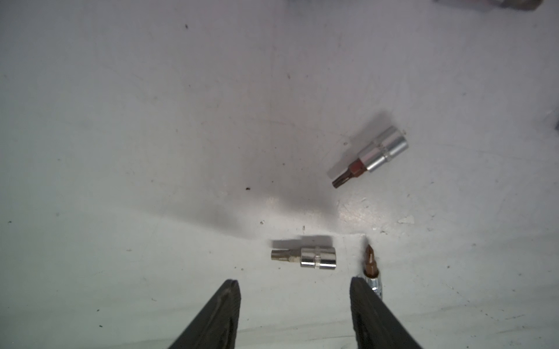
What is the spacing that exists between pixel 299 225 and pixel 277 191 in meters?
0.025

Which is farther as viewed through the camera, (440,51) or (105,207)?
(105,207)

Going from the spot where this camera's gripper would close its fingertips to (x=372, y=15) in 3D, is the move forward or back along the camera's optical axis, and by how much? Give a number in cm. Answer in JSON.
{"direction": "back", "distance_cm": 2.2}

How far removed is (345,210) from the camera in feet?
0.353

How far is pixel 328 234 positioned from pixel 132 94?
11.6 cm

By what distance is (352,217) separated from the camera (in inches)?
4.31

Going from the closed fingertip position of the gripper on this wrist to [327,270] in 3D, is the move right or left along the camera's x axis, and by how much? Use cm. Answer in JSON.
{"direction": "right", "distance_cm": 2.8}

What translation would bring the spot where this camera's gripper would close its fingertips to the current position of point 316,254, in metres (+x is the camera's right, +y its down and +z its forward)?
(0.019, -0.006, 0.019)

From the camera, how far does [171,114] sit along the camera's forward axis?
88 mm

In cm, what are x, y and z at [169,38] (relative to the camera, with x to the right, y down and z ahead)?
(-4.5, -5.0, 7.7)

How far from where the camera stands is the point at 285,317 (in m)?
0.143

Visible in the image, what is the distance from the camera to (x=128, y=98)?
0.085 meters

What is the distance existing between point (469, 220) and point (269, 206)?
112mm

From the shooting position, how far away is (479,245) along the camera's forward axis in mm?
116

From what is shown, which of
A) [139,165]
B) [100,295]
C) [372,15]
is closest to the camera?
[372,15]

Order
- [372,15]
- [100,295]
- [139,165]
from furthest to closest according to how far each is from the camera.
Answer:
[100,295]
[139,165]
[372,15]

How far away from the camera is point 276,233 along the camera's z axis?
0.114 metres

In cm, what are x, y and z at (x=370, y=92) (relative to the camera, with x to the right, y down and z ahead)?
(3.7, -3.3, 8.4)

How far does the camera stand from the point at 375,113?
87 mm

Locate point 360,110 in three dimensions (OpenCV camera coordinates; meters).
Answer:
(0.034, -0.026, 0.087)

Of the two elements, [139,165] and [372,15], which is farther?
[139,165]

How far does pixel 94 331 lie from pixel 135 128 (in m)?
0.165

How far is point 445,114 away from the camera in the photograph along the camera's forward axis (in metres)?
0.087

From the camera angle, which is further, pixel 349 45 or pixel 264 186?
pixel 264 186

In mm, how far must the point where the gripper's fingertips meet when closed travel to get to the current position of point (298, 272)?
34

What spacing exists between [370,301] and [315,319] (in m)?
0.090
